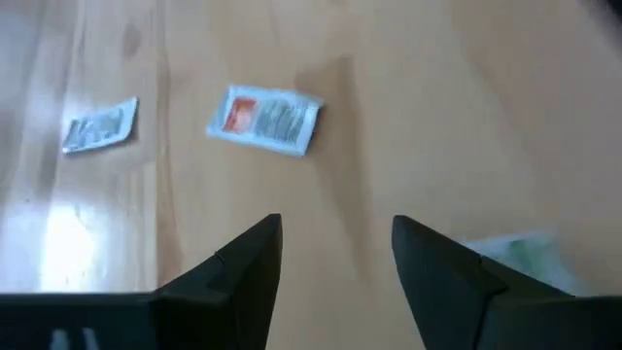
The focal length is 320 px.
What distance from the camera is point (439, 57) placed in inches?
5.66

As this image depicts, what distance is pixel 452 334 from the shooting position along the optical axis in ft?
0.23

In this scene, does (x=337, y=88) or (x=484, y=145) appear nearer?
(x=484, y=145)

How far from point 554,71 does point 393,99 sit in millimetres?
64

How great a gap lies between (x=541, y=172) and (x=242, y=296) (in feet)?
0.38

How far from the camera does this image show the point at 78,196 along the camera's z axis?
0.648 feet

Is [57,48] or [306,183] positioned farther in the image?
[57,48]

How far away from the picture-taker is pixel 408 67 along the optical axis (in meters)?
0.15

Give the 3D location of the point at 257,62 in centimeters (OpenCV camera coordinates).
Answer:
(-3.2, -6.6, 18.0)

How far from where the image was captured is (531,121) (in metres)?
0.12

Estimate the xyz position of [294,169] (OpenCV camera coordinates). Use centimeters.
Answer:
(-0.9, -0.4, 15.1)

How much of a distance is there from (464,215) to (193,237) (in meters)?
0.12

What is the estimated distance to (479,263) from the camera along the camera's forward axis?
0.07 meters

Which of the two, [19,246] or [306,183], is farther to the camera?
[19,246]

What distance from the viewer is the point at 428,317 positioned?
0.08 m

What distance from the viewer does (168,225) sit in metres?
0.17

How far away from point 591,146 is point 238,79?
166 mm
